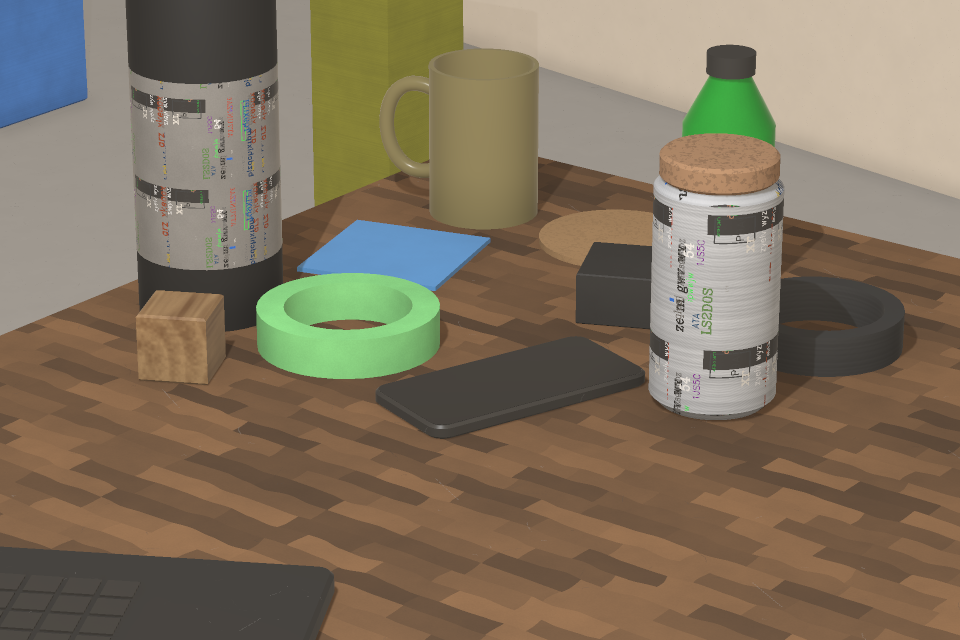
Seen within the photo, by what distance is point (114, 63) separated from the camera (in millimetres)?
5284

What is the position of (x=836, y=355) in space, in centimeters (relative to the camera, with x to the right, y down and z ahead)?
(20.5, 2.0, 167.1)

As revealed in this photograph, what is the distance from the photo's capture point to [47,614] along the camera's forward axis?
1.376m

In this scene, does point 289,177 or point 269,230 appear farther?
point 289,177

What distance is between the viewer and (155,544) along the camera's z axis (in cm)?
147.3

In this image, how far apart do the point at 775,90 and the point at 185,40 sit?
324.8 cm

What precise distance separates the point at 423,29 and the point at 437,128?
1668 millimetres

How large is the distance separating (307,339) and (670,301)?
0.216 meters

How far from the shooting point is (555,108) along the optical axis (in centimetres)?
503.7

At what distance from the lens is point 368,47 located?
3.519m

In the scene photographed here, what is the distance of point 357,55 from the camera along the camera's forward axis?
139.12 inches

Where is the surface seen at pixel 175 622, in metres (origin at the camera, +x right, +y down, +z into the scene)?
(-0.143, 0.142, 1.369)

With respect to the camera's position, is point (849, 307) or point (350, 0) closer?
point (849, 307)

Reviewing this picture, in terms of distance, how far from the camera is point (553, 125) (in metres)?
4.949

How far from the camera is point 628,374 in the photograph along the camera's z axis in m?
1.657

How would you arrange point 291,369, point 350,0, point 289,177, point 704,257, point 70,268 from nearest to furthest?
point 704,257 → point 291,369 → point 350,0 → point 70,268 → point 289,177

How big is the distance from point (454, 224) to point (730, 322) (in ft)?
1.182
